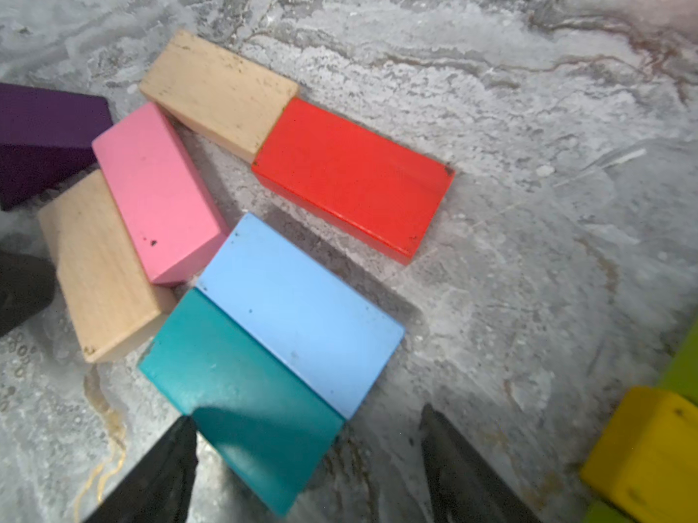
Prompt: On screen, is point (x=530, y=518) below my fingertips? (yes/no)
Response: Yes.

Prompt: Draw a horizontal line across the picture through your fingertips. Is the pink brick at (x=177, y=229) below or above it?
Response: In the picture, the pink brick at (x=177, y=229) is above the fingertips.

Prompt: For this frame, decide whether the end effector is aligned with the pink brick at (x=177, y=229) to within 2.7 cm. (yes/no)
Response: no

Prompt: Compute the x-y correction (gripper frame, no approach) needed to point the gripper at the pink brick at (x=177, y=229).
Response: Shift 4.5 cm left and 4.4 cm up.

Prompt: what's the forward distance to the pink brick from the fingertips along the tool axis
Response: About 3.6 cm, forward only.

